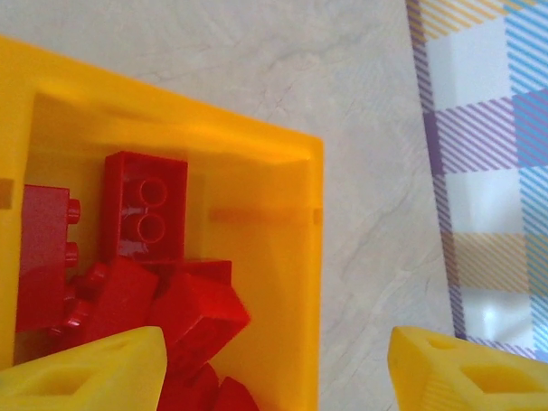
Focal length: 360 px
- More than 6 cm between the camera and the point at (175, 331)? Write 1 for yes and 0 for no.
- 1
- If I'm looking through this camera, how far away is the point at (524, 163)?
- 42.9 cm
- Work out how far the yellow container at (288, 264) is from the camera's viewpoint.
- 16.0 cm
